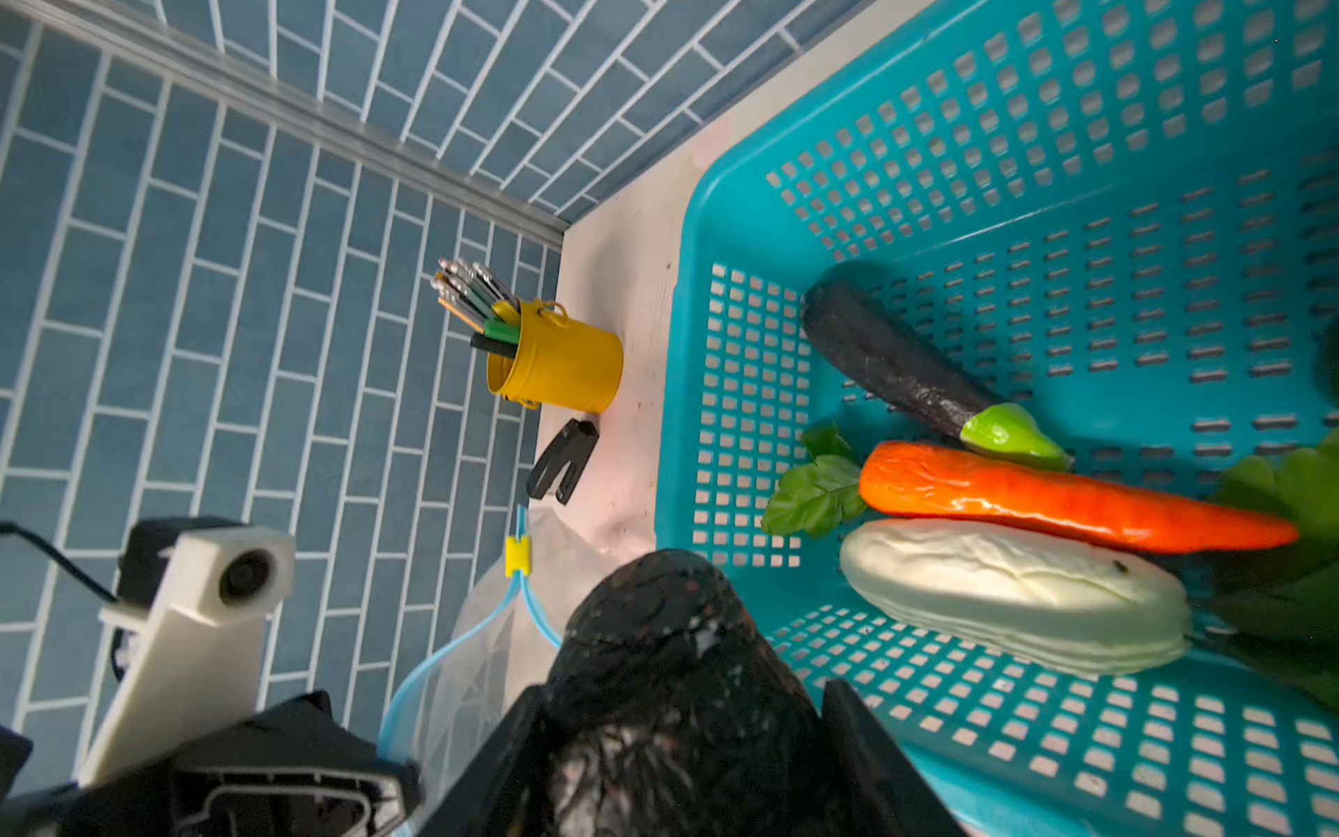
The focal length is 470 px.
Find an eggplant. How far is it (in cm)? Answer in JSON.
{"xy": [862, 338], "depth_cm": 25.7}
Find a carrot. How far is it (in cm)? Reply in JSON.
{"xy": [918, 480], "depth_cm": 22.8}
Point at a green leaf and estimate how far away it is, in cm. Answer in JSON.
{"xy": [820, 440], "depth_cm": 30.0}
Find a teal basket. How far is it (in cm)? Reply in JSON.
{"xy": [1081, 164], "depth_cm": 21.0}
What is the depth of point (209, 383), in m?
0.498
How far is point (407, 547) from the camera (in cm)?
61.2
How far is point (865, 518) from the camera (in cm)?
28.3
